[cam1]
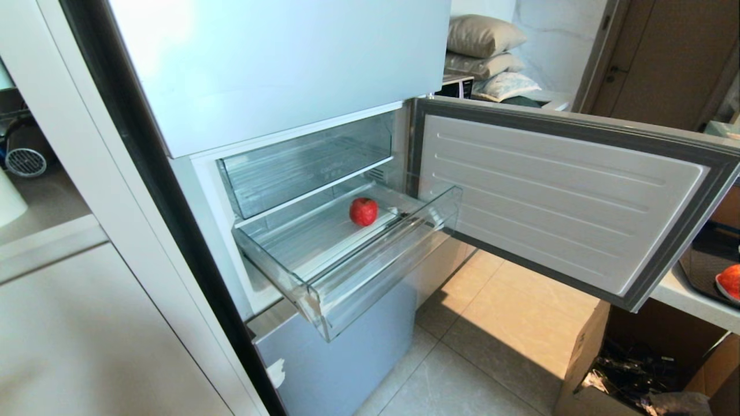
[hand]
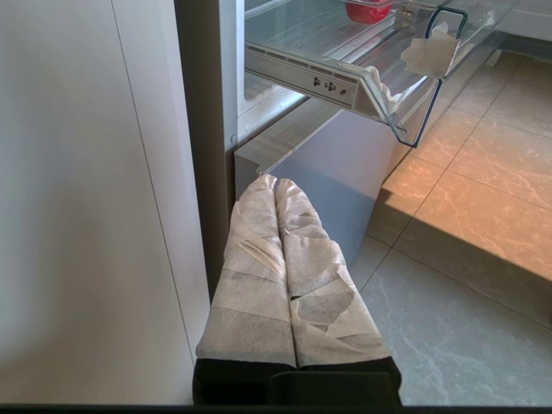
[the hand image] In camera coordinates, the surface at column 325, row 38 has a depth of 63.7 centimeters.
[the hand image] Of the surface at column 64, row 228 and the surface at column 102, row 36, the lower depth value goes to the surface at column 102, row 36.
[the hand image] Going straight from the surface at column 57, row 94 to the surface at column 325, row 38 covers 47.8 centimeters.
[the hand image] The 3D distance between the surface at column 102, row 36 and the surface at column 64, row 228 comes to 17.7 centimeters.
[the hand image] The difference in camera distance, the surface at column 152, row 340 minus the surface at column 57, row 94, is 30.7 centimeters.
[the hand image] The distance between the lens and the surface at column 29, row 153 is 27.9 centimeters.
